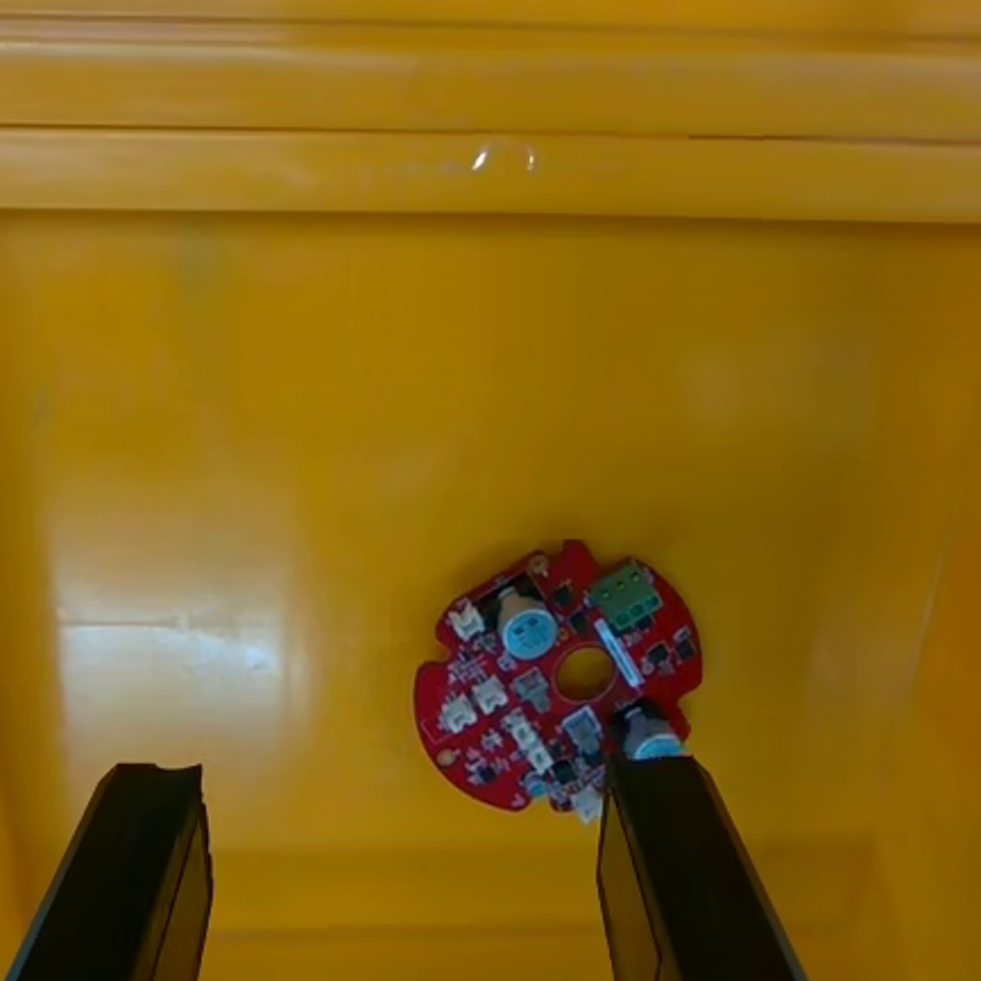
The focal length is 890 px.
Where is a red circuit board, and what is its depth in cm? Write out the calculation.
Location: (504, 707)
Opposite edges: (447, 779), (666, 582)
Apparent size = √((666 − 447)² + (779 − 582)²) = 295 px
Physical size ≈ 9.1 cm
Depth = focal length × physical size / apparent size = 890 × 9.1 / 295 = 27.5 cm
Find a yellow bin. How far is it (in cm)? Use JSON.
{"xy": [291, 180], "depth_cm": 16.5}
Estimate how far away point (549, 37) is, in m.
0.216
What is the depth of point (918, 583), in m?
0.275
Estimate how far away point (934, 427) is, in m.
0.257
